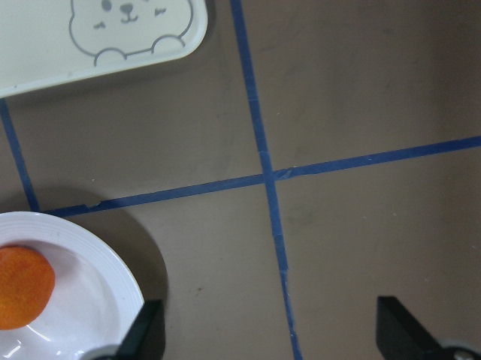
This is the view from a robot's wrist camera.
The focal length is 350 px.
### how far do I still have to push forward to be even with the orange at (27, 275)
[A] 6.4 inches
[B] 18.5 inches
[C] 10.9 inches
[A]

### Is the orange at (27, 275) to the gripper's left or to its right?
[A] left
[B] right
[A]

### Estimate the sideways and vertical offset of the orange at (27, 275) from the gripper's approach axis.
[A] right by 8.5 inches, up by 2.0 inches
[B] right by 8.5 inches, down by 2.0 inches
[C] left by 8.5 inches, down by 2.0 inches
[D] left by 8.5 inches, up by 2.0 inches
[C]

